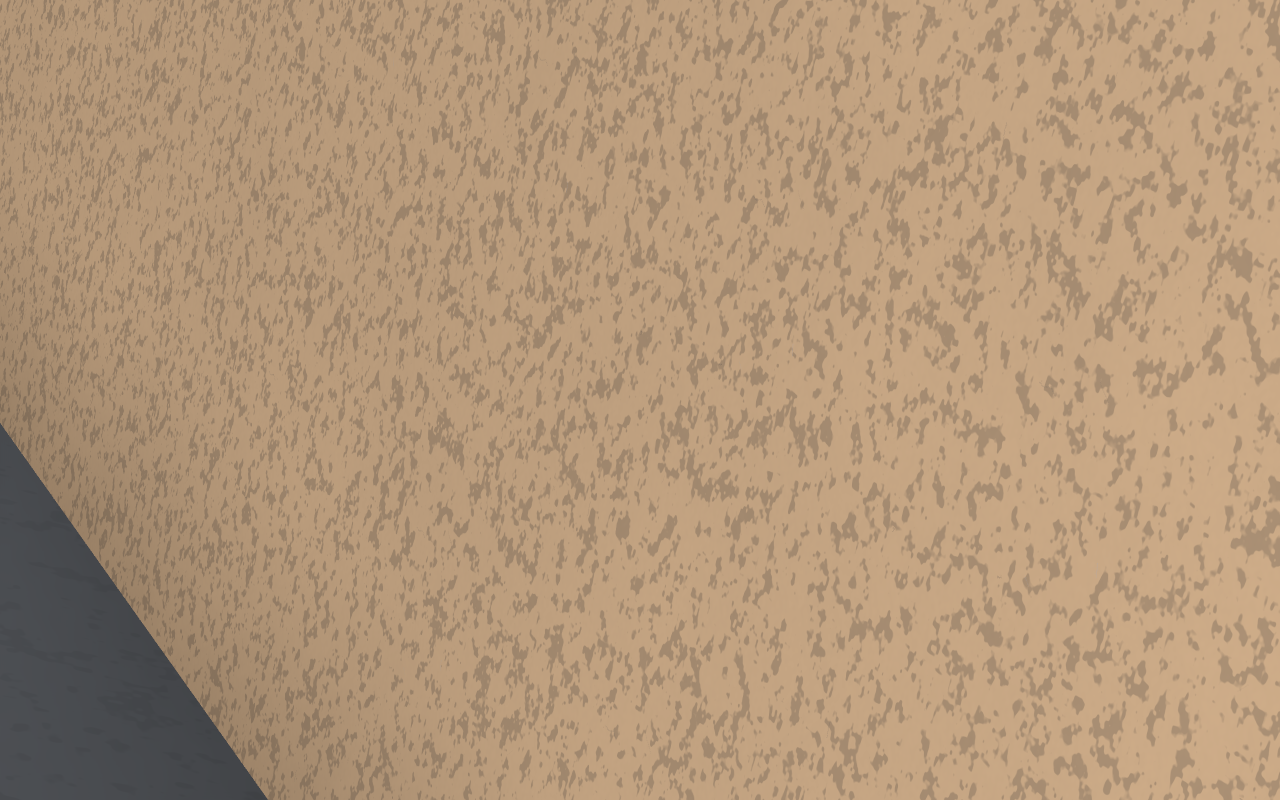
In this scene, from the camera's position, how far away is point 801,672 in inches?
12.77

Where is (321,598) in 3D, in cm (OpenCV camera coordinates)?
(-4.0, 2.5, 43.2)

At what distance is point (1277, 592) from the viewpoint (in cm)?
26.3

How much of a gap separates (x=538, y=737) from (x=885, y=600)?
7.1cm

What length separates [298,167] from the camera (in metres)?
0.458

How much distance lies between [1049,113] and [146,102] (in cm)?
24.6

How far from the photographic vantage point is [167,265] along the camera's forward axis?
50.0cm

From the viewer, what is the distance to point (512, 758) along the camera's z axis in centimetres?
37.7

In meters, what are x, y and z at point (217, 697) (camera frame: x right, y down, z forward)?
(-0.056, 0.040, 0.460)

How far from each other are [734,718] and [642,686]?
0.020 metres

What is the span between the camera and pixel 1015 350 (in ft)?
0.981

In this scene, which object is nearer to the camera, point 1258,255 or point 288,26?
point 1258,255

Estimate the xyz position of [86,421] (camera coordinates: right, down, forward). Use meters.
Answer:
(-0.084, 0.003, 0.524)

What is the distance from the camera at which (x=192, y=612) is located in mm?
472

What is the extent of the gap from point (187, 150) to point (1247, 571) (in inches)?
10.35

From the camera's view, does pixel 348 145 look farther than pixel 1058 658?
Yes

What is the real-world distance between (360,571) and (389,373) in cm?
2.4

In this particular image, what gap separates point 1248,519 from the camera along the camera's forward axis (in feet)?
0.875

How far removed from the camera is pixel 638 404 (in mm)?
361

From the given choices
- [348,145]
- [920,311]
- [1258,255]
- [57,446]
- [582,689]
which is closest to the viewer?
[1258,255]

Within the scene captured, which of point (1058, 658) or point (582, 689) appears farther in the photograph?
point (582, 689)

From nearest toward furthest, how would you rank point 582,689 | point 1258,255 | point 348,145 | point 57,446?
point 1258,255 → point 582,689 → point 348,145 → point 57,446

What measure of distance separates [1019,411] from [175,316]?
0.221 meters
